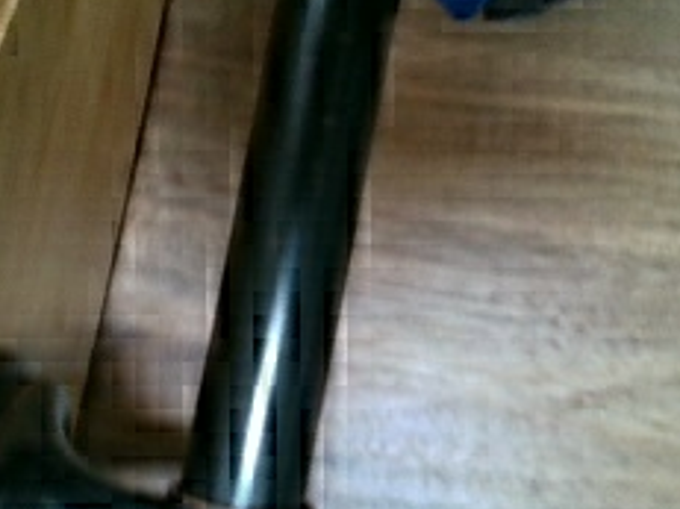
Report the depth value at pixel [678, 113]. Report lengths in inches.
8.6 inches
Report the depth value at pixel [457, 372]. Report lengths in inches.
8.5 inches
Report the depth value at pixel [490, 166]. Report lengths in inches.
8.6 inches
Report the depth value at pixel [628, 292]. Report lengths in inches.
8.5 inches
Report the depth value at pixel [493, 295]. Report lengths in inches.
8.5 inches
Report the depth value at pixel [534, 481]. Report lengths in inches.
8.4 inches
